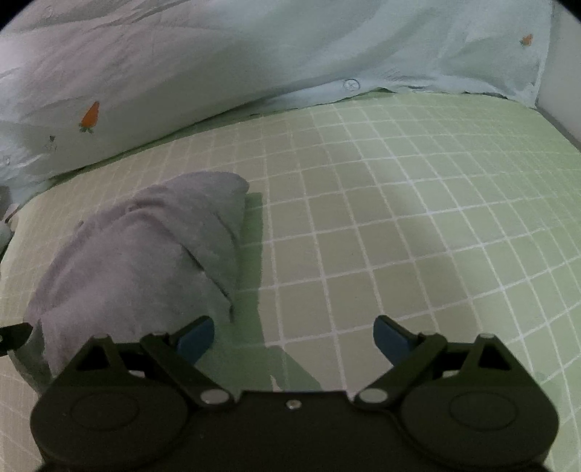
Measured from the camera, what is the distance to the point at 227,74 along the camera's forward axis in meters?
0.319

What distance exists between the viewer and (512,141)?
279 mm

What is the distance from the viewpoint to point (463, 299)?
0.577 feet

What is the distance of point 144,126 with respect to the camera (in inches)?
13.98

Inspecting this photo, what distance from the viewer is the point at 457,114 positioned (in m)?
0.327

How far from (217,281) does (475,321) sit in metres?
0.192

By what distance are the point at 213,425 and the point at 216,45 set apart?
1.347ft

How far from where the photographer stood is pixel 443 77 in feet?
1.235

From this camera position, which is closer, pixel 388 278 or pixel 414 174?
pixel 388 278

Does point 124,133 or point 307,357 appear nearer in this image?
point 307,357

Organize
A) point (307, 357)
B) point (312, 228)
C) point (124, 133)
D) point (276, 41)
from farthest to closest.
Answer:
point (124, 133) → point (276, 41) → point (312, 228) → point (307, 357)

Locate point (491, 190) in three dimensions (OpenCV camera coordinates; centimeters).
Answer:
(21.6, -7.1, 23.2)

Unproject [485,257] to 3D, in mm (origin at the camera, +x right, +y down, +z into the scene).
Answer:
(166, 3, 191)

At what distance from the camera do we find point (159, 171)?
329mm

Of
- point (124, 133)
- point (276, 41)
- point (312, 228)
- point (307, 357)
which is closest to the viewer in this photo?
point (307, 357)

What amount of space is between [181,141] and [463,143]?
41.1 cm

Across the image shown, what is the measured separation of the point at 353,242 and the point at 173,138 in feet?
1.143

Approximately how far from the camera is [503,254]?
0.189m

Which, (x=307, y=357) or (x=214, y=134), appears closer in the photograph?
(x=307, y=357)

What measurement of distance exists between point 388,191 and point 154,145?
0.376m

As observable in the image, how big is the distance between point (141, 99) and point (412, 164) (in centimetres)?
39.4

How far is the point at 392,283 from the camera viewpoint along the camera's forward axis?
194mm

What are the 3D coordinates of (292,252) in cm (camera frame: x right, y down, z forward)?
(-0.2, -0.2, 22.2)
